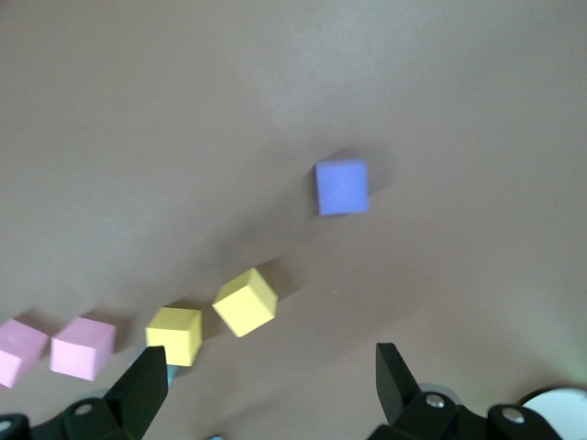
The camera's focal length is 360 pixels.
Of the blue cube @ x=343, y=192 or the yellow block @ x=245, y=302, which one would someone be wrong to call the one on the left in this photo?
the blue cube
If you sort the blue cube @ x=343, y=192 and the yellow block @ x=245, y=302 by x ascending, which is at index 0, the blue cube @ x=343, y=192 or the yellow block @ x=245, y=302?
the yellow block
